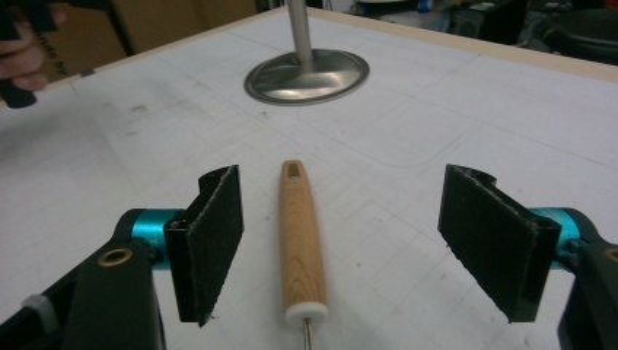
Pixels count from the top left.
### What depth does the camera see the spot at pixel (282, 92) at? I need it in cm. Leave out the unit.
34.1

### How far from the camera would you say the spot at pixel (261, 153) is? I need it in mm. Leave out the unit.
269

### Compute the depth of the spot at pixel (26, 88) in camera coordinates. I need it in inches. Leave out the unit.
11.6

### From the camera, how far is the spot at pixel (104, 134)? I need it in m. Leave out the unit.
0.327

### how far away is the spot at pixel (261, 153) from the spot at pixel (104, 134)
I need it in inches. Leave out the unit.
7.2

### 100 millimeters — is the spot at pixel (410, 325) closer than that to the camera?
No

